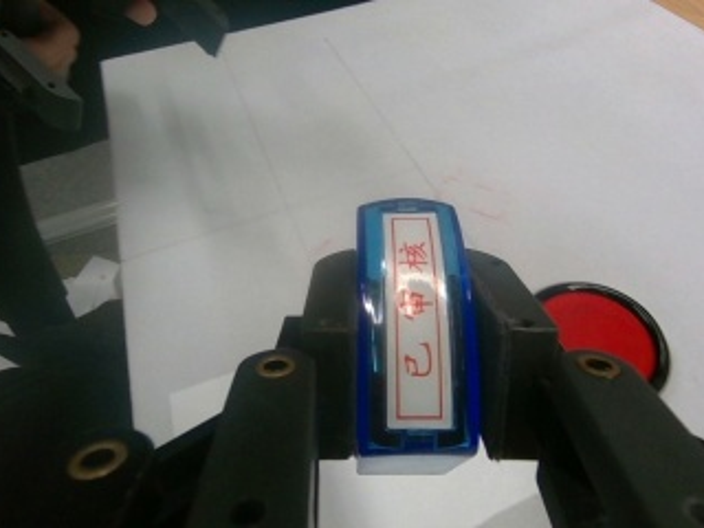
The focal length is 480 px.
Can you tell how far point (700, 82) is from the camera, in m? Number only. 0.36
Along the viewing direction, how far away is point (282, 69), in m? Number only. 0.41
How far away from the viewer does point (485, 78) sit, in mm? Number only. 381
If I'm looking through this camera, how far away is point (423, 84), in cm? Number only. 38
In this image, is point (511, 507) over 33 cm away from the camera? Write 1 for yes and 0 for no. 0
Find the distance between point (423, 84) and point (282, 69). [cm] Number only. 12
